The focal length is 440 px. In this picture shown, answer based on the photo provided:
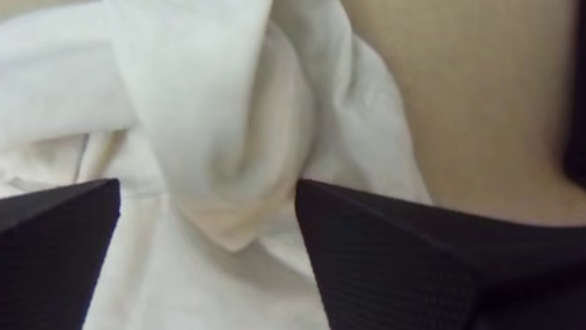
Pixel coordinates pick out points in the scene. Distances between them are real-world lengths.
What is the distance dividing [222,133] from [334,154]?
0.037 m

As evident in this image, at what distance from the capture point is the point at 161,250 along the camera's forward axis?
0.433 ft

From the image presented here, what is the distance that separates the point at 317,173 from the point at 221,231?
0.034m

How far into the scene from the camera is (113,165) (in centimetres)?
13.0

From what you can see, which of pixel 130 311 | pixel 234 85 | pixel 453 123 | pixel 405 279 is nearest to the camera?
pixel 405 279

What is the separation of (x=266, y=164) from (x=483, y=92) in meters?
0.093

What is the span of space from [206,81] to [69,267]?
0.056 metres

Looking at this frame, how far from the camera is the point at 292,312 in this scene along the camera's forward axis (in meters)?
0.134

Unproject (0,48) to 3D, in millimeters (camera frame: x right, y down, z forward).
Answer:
(-99, -36, 120)

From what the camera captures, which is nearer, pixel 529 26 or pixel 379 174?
pixel 379 174

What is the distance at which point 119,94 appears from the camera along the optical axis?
0.120 m

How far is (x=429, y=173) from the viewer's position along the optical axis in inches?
5.78

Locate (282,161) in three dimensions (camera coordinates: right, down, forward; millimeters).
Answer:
(-3, -1, 118)

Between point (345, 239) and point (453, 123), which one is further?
point (453, 123)

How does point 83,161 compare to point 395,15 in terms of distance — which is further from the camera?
point 395,15

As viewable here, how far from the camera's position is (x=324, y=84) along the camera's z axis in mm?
130

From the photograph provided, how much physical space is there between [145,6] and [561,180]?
165 millimetres

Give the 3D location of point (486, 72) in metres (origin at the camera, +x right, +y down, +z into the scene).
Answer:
(0.077, -0.032, 0.157)

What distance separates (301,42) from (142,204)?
2.81 inches

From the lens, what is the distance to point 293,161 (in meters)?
0.121

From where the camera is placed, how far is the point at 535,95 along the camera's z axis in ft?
0.519

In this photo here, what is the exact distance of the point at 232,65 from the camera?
0.347ft

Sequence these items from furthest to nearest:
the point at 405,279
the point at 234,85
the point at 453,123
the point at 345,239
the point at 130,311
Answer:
1. the point at 453,123
2. the point at 130,311
3. the point at 234,85
4. the point at 345,239
5. the point at 405,279
